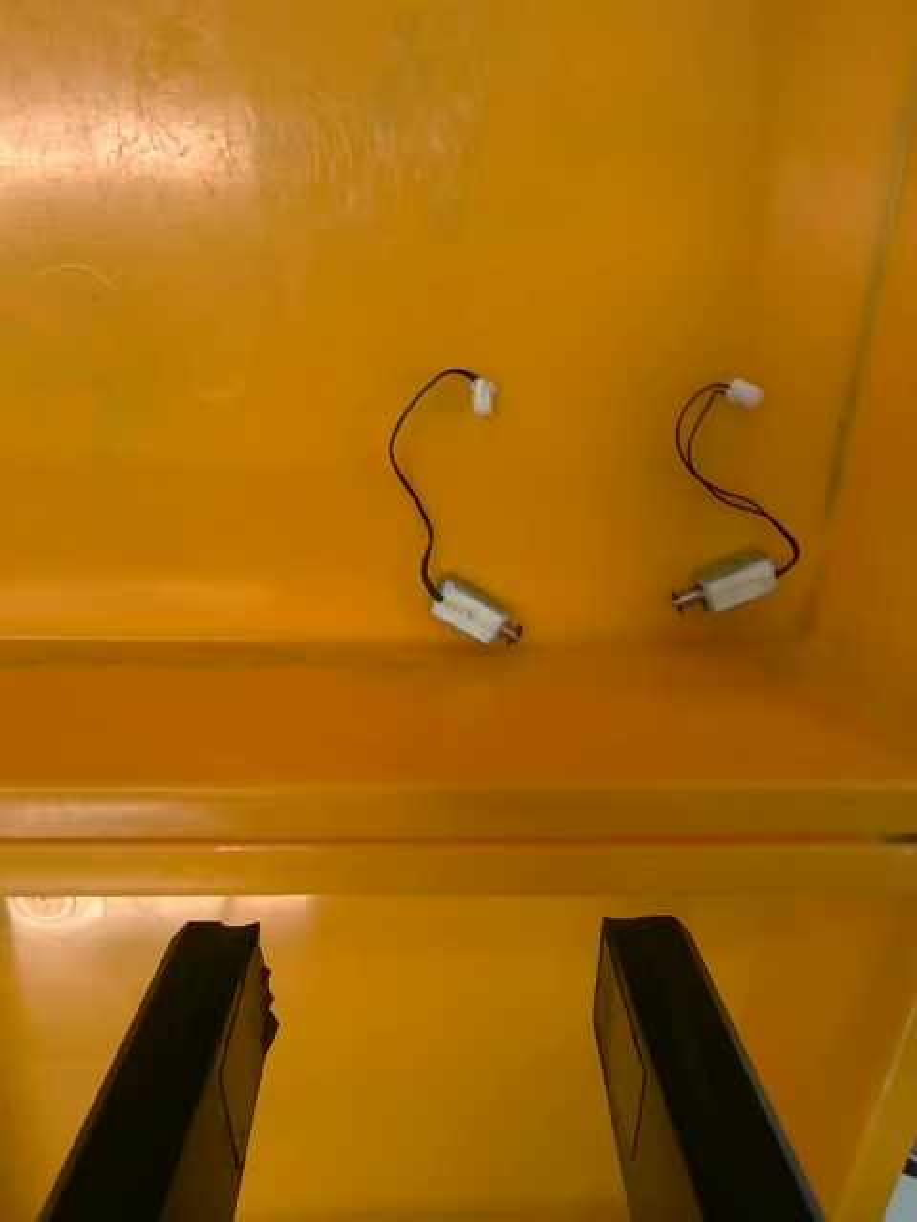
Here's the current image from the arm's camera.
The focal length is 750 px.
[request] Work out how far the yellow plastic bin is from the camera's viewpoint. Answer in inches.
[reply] 8.2 inches
